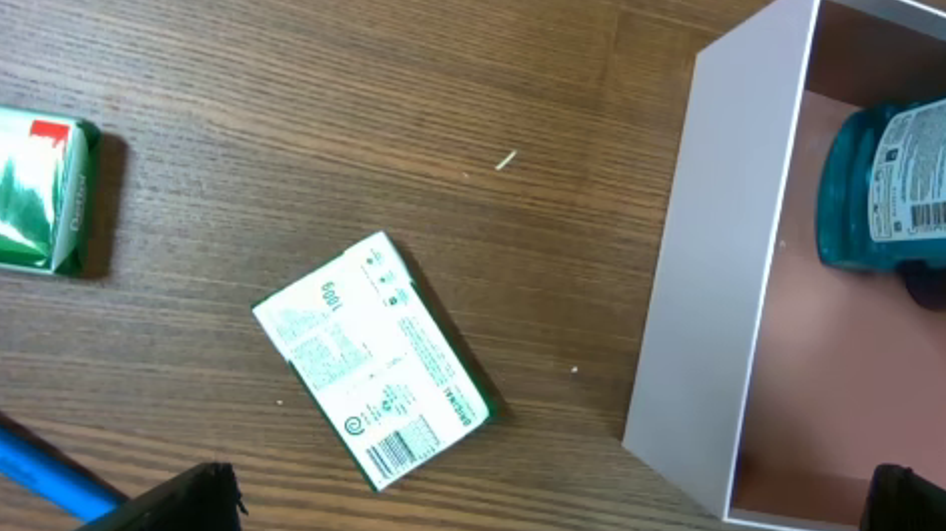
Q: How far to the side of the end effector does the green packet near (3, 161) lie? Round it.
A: left: 7 inches
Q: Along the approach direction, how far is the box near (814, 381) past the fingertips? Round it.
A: 8 inches
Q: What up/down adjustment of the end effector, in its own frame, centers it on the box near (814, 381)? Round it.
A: down: 5 inches
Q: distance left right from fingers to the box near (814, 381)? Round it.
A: right: 5 inches
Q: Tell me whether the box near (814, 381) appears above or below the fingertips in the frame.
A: above
